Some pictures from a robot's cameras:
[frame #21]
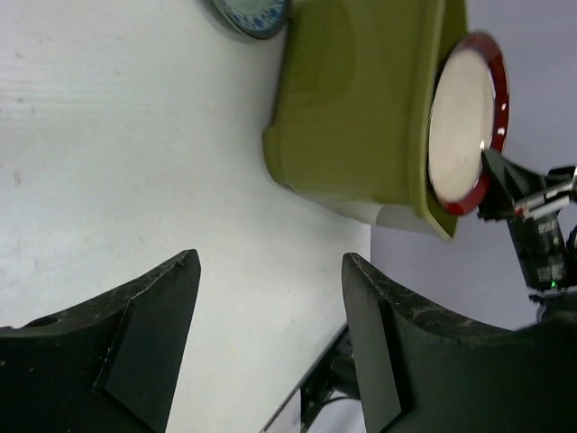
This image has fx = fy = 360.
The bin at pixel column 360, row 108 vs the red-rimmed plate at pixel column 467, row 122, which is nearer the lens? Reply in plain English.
The bin is the nearer one.
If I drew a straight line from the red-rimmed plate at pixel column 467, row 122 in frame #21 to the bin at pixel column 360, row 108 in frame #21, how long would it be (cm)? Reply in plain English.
The distance is about 20.1 centimeters.
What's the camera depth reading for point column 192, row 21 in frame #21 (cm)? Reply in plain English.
Maybe 27.5 centimeters.
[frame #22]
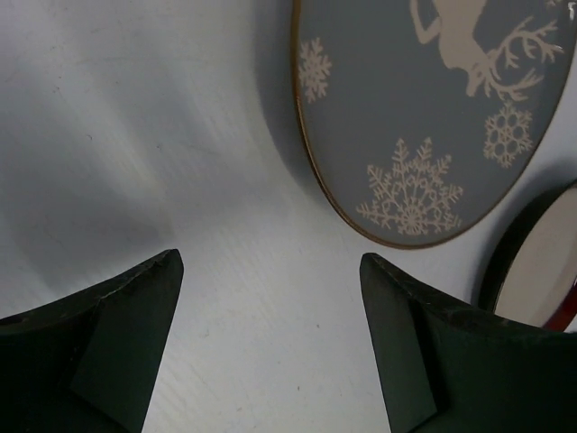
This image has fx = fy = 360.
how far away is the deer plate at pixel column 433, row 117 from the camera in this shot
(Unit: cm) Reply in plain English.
Estimated at 20.6 centimeters.
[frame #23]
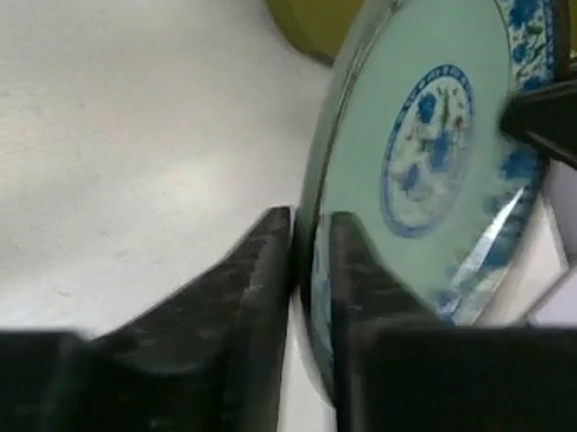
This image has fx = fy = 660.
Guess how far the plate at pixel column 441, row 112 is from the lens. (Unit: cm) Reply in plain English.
That's 20.4 centimeters.
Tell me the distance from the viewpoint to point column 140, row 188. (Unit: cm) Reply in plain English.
38.0 centimeters.
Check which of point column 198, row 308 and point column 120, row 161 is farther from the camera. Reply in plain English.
It's point column 120, row 161.
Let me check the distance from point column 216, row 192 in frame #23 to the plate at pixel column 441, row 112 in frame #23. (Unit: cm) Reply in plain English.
My estimate is 23.4 centimeters.
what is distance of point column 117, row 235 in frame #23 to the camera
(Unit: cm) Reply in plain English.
Close to 36.7 centimeters.
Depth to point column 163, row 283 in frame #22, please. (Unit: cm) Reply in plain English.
Depth: 13.0 centimeters.
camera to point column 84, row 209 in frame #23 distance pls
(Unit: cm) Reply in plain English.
Its depth is about 35.6 centimeters.
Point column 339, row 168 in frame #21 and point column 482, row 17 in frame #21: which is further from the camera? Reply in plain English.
Point column 482, row 17 in frame #21 is farther.
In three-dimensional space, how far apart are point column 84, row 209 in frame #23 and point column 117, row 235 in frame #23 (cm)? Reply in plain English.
Roughly 2.3 centimeters.
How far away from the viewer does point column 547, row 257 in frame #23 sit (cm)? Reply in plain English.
The depth is 73.8 centimeters.
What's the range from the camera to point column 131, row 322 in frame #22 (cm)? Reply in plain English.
Approximately 10.3 centimeters.
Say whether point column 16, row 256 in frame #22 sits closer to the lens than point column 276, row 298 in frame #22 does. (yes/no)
yes
